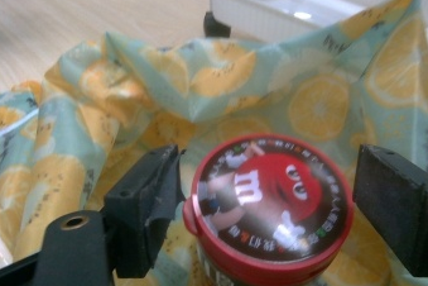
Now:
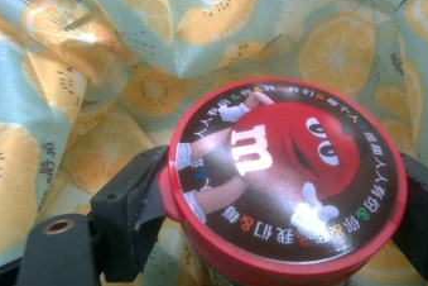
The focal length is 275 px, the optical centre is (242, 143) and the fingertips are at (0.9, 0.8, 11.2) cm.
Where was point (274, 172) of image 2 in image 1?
[263, 203]
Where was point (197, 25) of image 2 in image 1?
[208, 83]
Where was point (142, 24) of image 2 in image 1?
[165, 82]
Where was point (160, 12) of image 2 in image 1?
[180, 73]
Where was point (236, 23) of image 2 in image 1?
[238, 82]
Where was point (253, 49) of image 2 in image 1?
[250, 101]
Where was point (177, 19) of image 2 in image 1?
[192, 78]
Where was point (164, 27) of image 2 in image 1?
[182, 84]
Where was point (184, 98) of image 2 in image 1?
[193, 137]
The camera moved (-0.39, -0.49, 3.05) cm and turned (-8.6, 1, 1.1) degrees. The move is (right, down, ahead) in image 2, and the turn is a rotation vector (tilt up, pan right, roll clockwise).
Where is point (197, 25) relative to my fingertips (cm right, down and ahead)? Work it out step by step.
In image 1: (208, 83)
Lens distortion: small
Corrected for the turn = (208, 83) rotated by (8.6, -1, -1.1) degrees = (200, 38)
Disparity in y = 38 - 25 = 13 px
Pixels from centre = 38 - 143 = -105 px
Depth = (focal length · move down - pixels from centre · move ahead) / disparity = (275 · (-0.49) - (-105) · 3.05) / 13 = (-134.75 - (-320.25)) / 13 = 185.5 / 13 = 14.3 cm
Right of the camera = (x - centre x) · depth / focal length = (197 - 242) · 14.3 / 275 = -2.3 cm
Down from the camera = (y - centre y) · depth / focal length = (25 - 143) · 14.3 / 275 = -6.1 cm
Offset = (right, down, depth) - fingertips = (-2.3, -6.1, 14.3) - (0.9, 0.8, 11.2) = (-3.2, -6.9, 3.1) cm
Between the fingers? no
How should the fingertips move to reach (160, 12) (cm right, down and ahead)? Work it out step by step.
In image 1: (180, 73)
Lens distortion: small, but the parallax is too slight for a reliable depth
Estimated depth ≈ 12.4 cm
Right of the camera = (x - centre x) · depth / focal length = (160 - 242) · 12.4 / 275 = -3.7 cm
Down from the camera = (y - centre y) · depth / focal length = (12 - 143) · 12.4 / 275 = -5.9 cm
Offset = (right, down, depth) - fingertips = (-3.7, -5.9, 12.4) - (0.9, 0.8, 11.2) = (-4.6, -6.7, 1.2) cm
Between the fingers? no
